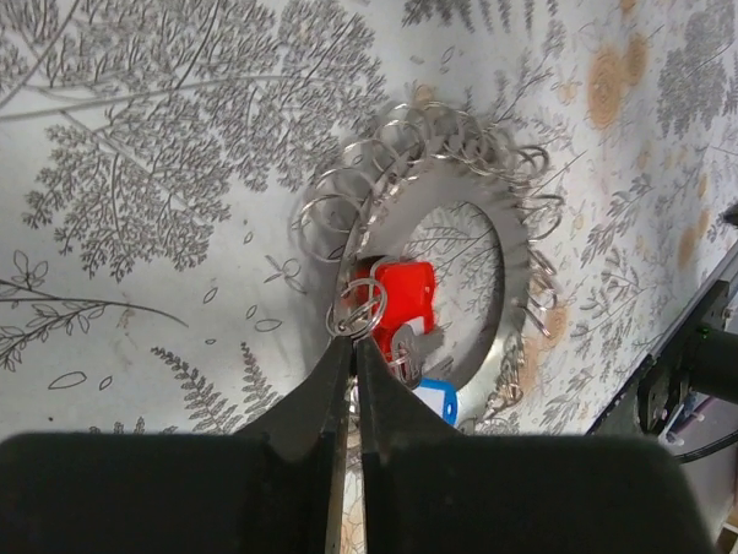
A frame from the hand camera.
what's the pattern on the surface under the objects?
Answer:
ferns, leaves and branches
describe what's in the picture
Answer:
A dark gripper is over a metal ring lined with small wire loops, with red and blue plastic-topped items at it, on a plant-print surface.
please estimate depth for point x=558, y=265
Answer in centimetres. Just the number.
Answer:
28.1
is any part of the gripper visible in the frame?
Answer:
Yes, its dark jaws show at the bottom.
